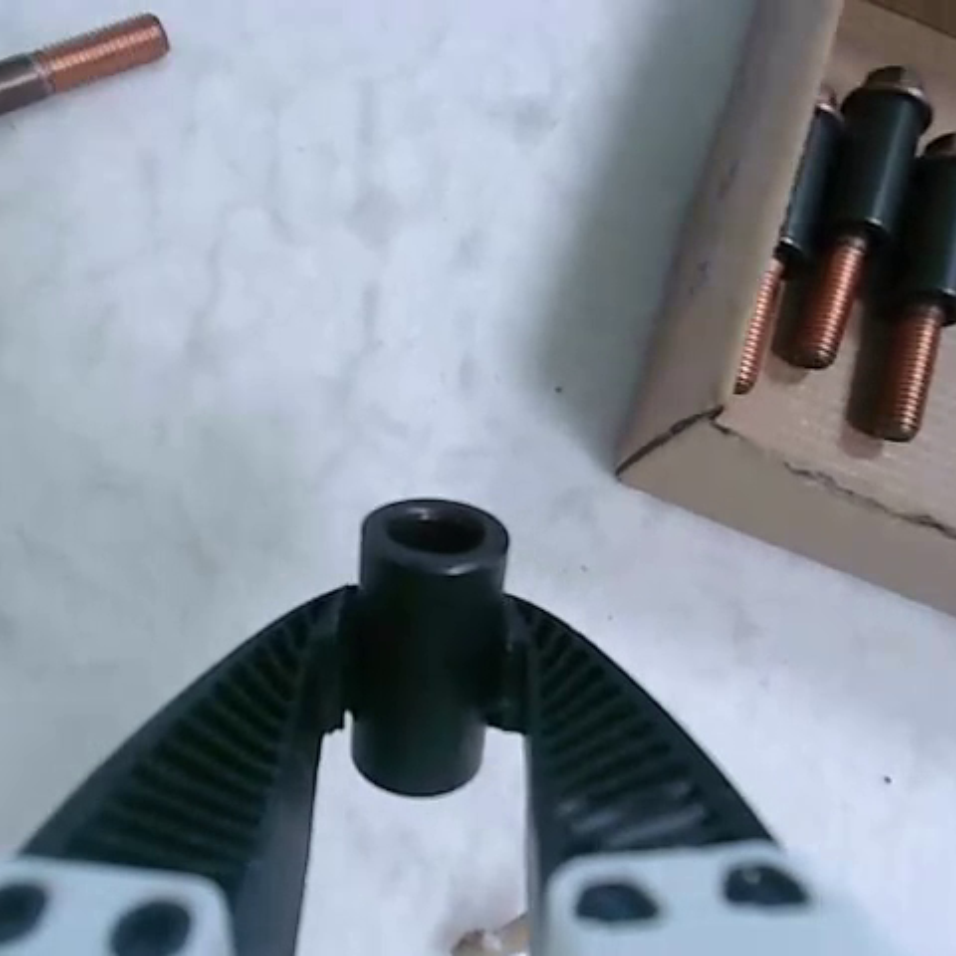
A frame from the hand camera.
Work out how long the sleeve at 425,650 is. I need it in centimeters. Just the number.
4.2
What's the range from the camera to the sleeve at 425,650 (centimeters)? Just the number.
11.7
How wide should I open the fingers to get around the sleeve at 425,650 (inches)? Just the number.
0.9
